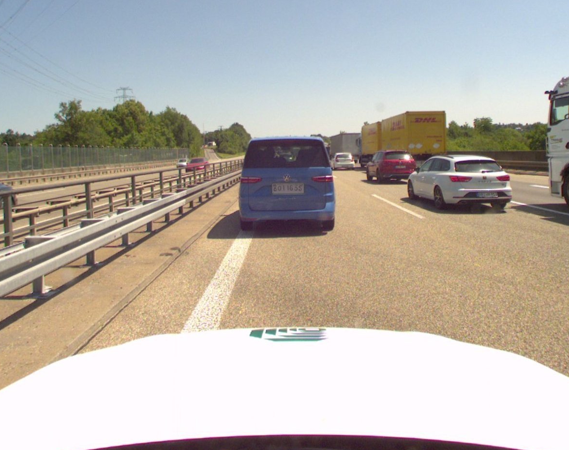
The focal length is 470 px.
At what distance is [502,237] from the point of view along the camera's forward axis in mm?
8395

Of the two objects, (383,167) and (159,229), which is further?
(383,167)

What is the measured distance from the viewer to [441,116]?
29.1m

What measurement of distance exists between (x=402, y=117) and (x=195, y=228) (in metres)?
23.7

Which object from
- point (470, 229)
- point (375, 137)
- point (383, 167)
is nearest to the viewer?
point (470, 229)

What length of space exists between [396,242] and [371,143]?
33.9 m

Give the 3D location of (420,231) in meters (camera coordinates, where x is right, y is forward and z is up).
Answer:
(2.54, 8.97, -0.10)

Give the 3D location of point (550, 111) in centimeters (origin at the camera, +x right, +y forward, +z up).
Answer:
(747, 1288, 314)

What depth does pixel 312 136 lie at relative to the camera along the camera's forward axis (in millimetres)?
9349

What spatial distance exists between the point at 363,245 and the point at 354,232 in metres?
1.36

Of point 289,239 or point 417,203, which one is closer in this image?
point 289,239

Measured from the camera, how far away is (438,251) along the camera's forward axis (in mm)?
7241

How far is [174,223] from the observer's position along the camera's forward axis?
10.0 m

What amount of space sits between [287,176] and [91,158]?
2180 inches

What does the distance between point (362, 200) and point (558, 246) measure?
774cm

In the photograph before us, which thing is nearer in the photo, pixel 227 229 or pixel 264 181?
pixel 264 181

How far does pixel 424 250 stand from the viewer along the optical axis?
24.3 feet

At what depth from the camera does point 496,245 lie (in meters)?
7.69

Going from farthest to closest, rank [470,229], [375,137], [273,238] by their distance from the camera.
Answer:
[375,137] → [470,229] → [273,238]

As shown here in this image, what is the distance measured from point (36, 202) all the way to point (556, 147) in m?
13.0

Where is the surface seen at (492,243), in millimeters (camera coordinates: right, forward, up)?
(3372, 7799, -268)

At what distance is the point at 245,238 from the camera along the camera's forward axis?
869 centimetres

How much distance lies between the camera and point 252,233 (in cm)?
912
